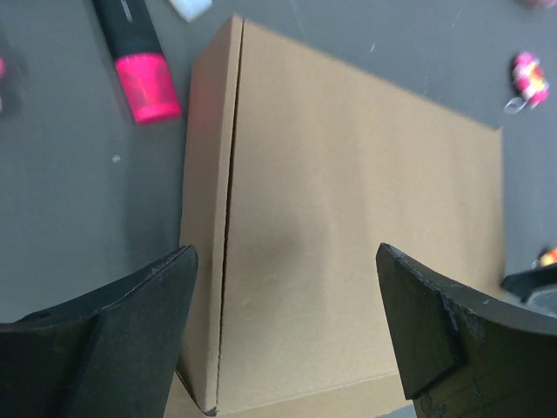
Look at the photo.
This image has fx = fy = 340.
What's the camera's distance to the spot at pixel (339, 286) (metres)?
That's 0.187 metres.
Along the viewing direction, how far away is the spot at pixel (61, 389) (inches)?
Approximately 2.5 inches.
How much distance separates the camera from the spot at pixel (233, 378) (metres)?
Approximately 0.151 metres.
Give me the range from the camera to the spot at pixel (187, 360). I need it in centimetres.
15.9 centimetres from the camera.
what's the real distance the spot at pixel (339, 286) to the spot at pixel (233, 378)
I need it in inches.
Estimated: 2.8 inches.
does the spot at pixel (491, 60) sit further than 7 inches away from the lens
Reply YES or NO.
YES
